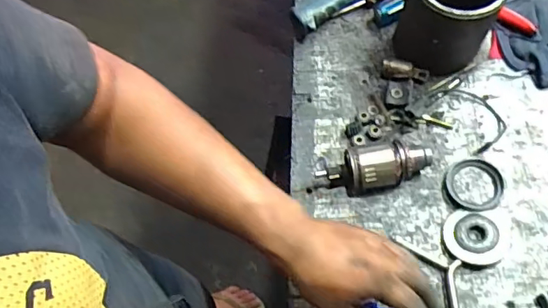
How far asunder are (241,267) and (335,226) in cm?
101.6

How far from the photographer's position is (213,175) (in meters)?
0.475

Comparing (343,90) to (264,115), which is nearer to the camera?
(343,90)

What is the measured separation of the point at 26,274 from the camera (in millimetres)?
265

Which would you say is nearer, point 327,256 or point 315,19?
point 327,256

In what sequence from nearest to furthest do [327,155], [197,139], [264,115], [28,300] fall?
[28,300], [197,139], [327,155], [264,115]

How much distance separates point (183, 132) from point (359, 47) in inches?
13.49

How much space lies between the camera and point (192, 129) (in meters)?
0.475

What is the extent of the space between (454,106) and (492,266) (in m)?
0.208

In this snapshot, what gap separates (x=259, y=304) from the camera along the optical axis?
4.710 feet

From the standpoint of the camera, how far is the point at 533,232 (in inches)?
24.32

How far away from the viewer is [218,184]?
47.7 centimetres

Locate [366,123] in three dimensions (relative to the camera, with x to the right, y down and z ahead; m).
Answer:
(0.120, -0.039, 0.671)

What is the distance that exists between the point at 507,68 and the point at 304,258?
1.354ft

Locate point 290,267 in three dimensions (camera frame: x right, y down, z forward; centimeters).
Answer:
(1.5, 10.8, 49.3)

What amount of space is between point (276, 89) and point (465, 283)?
3.816ft

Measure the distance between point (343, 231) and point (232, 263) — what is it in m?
1.039

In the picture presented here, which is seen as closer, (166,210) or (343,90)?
(343,90)

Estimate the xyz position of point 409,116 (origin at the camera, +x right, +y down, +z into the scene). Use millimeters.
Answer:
(171, -47, 657)

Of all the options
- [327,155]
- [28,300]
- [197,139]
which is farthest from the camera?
[327,155]

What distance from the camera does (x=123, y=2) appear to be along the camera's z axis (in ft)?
5.889

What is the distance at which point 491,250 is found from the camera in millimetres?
592

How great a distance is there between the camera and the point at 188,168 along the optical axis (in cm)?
47.1
